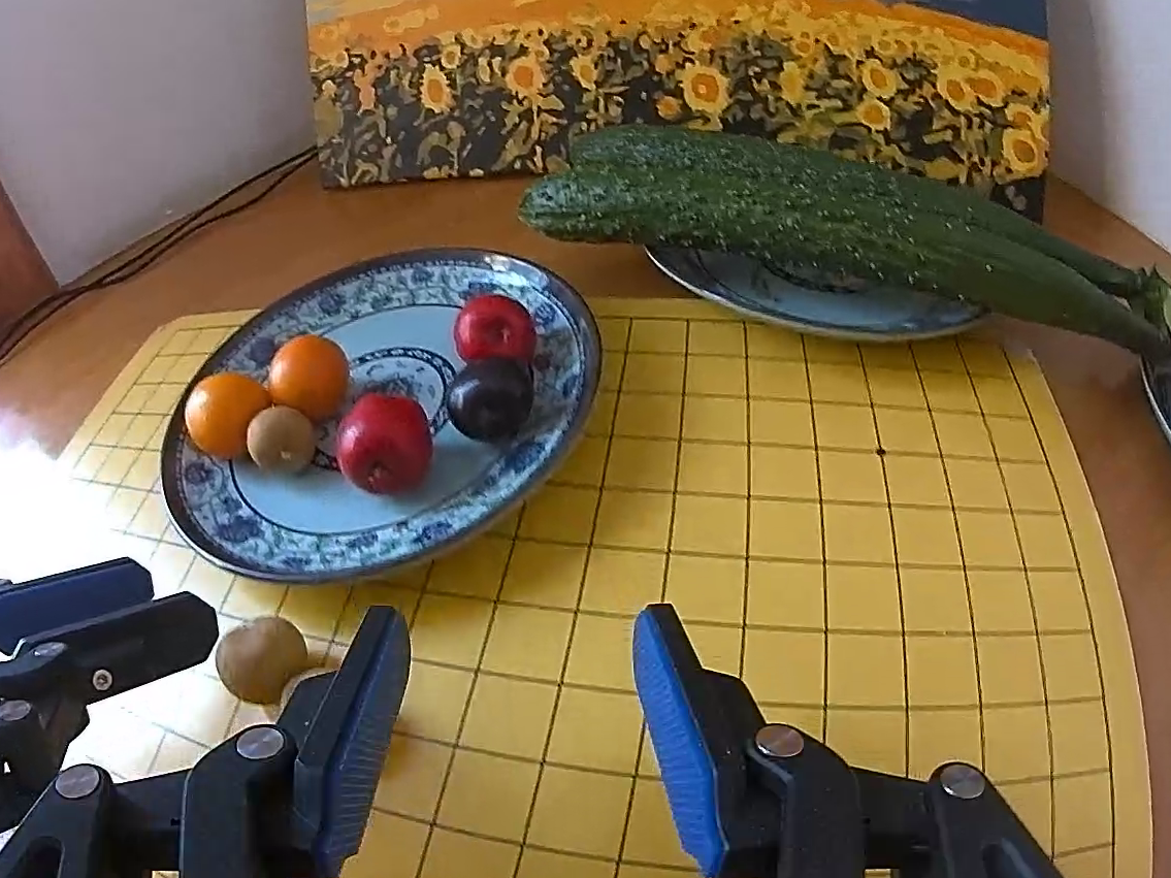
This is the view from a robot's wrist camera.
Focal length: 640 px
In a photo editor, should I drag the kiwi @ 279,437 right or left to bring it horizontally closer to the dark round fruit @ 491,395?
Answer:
Right.
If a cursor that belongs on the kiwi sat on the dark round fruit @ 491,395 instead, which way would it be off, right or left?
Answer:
Right.
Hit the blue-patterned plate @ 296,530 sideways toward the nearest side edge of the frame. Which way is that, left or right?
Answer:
Left.
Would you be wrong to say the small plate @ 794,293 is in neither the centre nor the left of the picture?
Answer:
No.
